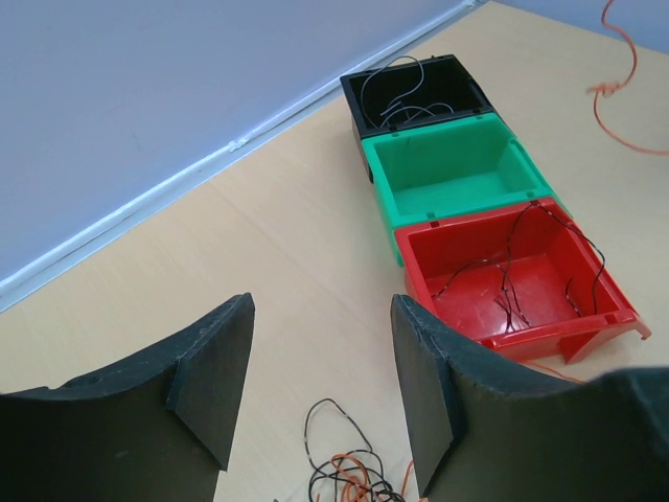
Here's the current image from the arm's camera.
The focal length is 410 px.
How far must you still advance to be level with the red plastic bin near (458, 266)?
Roughly 0.157 m.
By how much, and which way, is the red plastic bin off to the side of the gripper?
Right by 0.122 m.
